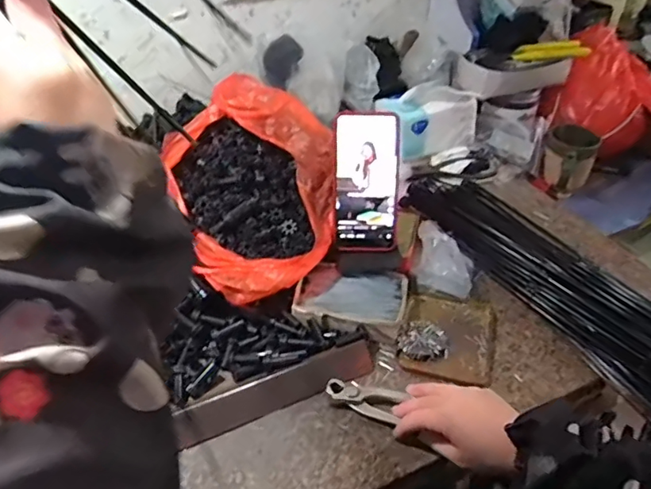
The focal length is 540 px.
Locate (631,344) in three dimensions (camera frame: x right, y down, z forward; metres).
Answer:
(0.331, 0.108, 0.586)

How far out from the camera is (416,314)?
665 mm

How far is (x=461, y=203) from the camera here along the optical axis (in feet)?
2.57

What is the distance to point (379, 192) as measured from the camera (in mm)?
657

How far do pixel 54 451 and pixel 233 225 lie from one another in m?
0.48

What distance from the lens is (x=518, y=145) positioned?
906mm

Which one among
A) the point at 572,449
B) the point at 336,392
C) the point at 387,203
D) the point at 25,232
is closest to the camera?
the point at 25,232

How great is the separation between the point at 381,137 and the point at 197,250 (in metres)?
0.25

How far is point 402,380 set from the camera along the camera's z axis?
0.59 m

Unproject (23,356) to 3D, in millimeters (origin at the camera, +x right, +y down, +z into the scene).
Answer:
(-112, 42, 200)

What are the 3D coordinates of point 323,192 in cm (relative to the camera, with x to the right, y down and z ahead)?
(-0.2, -6.5, 68.1)

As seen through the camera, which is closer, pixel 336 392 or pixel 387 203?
pixel 336 392

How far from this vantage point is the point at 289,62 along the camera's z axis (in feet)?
2.70

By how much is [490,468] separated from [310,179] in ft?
1.24

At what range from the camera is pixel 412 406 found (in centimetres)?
53.6

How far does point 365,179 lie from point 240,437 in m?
0.32

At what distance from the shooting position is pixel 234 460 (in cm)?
52.2

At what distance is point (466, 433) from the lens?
1.545ft

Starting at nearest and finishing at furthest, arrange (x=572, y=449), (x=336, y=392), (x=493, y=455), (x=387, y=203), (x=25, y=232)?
1. (x=25, y=232)
2. (x=572, y=449)
3. (x=493, y=455)
4. (x=336, y=392)
5. (x=387, y=203)

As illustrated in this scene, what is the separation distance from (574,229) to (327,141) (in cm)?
39.9

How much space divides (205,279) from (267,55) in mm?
390

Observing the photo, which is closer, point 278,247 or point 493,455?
point 493,455

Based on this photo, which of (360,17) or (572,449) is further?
(360,17)
